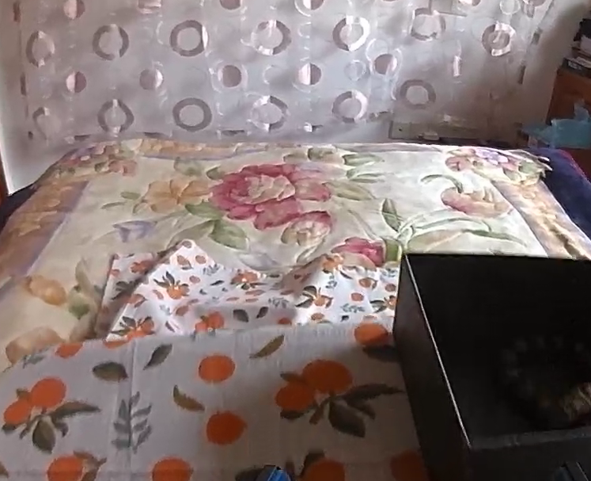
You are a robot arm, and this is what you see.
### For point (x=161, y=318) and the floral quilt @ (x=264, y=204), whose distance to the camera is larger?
The floral quilt @ (x=264, y=204).

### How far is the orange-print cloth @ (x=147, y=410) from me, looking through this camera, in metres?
0.244 m.

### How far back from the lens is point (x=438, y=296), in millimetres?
263 mm.

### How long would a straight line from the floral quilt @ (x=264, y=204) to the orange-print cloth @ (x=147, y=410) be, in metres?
0.817 m.

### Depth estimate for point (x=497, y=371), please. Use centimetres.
25.1 cm.

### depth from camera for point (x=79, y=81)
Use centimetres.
183.5 cm.

